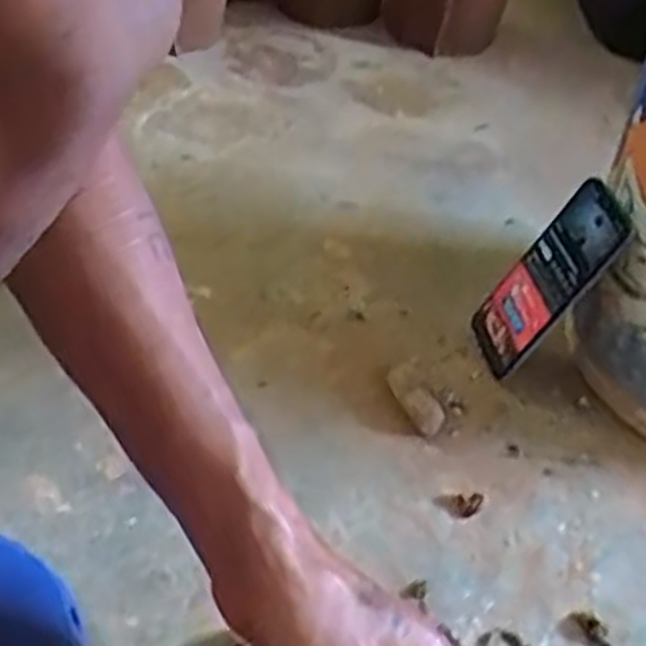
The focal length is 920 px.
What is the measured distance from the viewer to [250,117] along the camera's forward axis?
995mm

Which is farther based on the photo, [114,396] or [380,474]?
[380,474]

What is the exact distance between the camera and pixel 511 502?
66.2 centimetres

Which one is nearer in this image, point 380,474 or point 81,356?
point 81,356

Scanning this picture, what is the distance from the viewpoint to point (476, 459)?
26.63 inches

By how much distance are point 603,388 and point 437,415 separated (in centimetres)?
13.8

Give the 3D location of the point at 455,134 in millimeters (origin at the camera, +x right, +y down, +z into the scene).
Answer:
(149, -211, 1031)

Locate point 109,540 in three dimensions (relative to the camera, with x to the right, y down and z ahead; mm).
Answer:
(-136, 138, 586)

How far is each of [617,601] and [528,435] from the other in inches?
5.26

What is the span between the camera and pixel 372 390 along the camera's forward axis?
702 millimetres

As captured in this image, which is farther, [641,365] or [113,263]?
[641,365]

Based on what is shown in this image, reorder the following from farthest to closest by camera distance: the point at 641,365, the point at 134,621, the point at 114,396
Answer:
the point at 641,365 → the point at 134,621 → the point at 114,396

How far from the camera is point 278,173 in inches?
36.76

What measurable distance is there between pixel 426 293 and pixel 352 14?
1.902ft

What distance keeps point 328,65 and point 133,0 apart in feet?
2.799

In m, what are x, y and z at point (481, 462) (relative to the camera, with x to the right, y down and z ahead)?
(0.115, 0.101, 0.677)

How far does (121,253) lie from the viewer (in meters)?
0.433

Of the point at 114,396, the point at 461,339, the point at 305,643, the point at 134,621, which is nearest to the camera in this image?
the point at 305,643

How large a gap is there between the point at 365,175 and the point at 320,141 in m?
0.073

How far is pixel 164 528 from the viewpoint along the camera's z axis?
1.937ft

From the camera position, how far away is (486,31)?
1155 mm

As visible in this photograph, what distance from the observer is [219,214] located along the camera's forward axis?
2.841 feet

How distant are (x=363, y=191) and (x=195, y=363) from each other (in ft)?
1.760
